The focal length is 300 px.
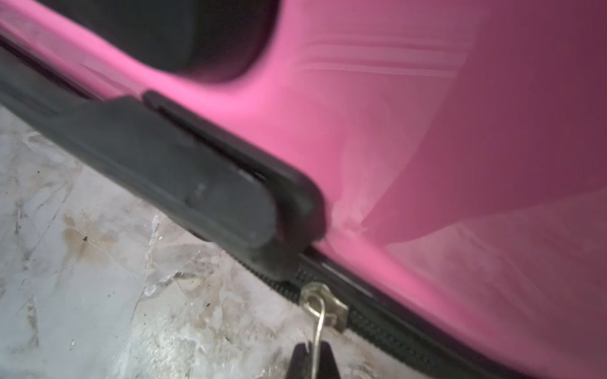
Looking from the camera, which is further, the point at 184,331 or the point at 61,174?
the point at 61,174

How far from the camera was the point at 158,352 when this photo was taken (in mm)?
191

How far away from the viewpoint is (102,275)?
22.0 centimetres

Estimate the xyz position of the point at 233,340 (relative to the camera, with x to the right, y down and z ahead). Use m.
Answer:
(-0.044, 0.089, 0.188)

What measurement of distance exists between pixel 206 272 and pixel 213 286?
0.012 metres

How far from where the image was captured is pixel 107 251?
0.228 meters

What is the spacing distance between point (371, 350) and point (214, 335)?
98 mm

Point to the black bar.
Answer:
[178, 175]

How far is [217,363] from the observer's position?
0.601ft

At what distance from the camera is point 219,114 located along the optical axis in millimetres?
71

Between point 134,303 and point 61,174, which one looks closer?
point 134,303

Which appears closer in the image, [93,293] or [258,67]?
[258,67]

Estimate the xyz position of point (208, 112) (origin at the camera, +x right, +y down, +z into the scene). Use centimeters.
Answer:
(-2.3, -1.8, 7.3)

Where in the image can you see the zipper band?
(389, 335)

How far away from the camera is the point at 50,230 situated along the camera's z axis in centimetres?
24.4

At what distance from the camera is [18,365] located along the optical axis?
0.656 feet

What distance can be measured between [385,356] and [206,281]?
124mm

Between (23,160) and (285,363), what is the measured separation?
11.77 inches

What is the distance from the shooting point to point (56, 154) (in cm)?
28.1
